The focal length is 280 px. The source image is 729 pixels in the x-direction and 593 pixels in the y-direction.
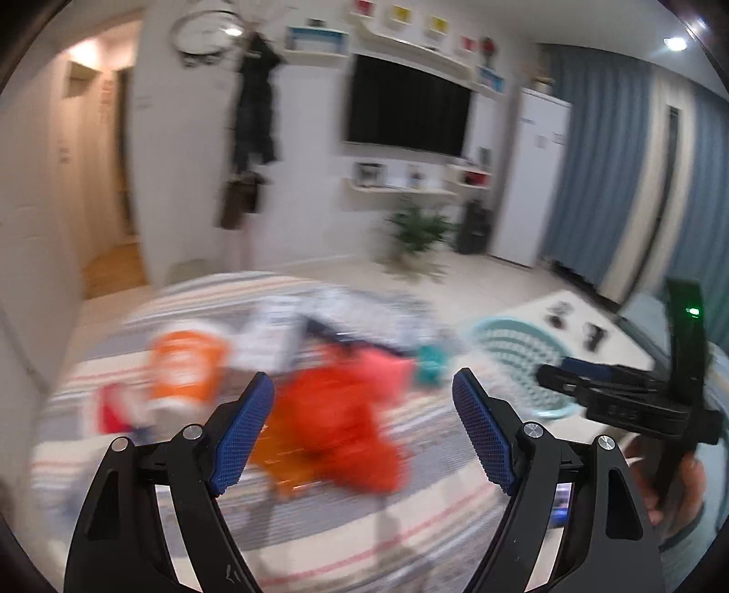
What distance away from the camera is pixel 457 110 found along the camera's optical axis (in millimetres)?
1720

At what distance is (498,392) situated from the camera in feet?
0.97

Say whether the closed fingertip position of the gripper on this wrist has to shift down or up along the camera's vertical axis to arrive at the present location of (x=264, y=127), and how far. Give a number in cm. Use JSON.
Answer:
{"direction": "up", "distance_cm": 79.9}

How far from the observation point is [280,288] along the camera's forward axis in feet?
1.34

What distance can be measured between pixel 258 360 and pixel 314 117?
1680 mm

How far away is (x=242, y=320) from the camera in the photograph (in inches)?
13.49

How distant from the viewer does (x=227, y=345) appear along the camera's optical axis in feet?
0.88

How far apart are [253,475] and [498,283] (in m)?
2.26

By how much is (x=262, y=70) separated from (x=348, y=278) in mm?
1404

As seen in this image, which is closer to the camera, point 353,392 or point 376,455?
point 376,455

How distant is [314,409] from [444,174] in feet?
7.52

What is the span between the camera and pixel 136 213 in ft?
3.93

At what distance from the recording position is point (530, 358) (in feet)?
1.82

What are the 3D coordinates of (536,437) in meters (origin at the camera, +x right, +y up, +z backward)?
(0.051, -0.040, -0.065)

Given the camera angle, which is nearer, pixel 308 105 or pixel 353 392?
pixel 353 392

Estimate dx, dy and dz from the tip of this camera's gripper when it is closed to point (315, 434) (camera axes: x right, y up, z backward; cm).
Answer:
(-3.6, -6.3, -5.7)

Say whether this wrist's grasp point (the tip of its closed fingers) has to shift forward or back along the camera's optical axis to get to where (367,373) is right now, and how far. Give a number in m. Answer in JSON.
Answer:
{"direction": "forward", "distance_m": 0.131}

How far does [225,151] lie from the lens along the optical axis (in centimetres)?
128.5

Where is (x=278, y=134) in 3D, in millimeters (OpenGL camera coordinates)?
(-512, 986, -1387)

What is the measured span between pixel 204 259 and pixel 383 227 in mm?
1303

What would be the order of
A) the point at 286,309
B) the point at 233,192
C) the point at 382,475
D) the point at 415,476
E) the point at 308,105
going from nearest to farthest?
the point at 382,475 < the point at 415,476 < the point at 286,309 < the point at 233,192 < the point at 308,105

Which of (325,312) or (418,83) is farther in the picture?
(418,83)

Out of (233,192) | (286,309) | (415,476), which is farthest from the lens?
(233,192)

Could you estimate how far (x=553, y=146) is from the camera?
1751mm

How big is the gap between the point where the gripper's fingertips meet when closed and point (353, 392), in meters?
0.10

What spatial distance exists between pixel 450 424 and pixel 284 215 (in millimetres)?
1694

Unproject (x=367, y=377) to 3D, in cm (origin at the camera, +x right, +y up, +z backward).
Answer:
(0.2, -7.1, -25.7)
